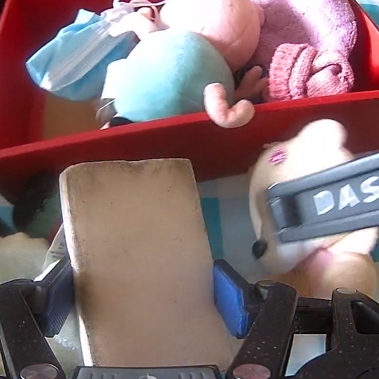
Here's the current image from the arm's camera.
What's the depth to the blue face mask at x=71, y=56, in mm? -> approximately 214 millimeters
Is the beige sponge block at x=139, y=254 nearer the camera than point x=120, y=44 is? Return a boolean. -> true
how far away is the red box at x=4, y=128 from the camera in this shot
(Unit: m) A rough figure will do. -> approximately 0.21 meters
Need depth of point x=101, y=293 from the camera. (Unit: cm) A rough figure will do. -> approximately 12 centimeters
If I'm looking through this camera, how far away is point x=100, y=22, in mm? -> approximately 230 millimeters
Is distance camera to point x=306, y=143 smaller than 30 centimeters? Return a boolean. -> true
